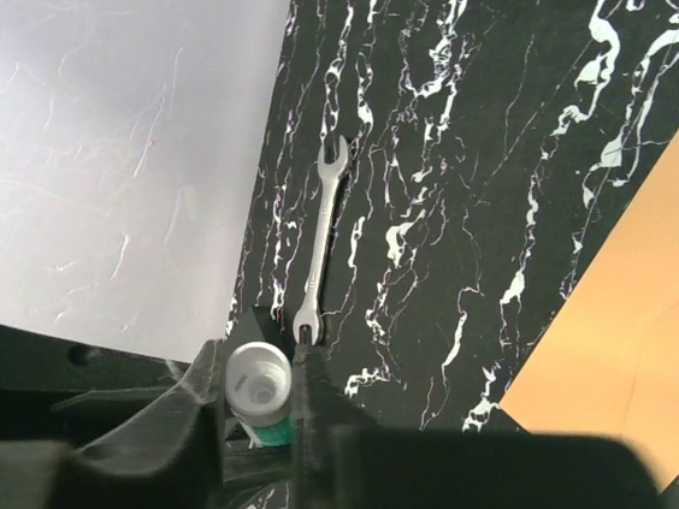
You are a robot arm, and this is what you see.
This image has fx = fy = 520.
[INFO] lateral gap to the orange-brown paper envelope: 23.7cm to the right
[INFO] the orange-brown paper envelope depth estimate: 30.7cm
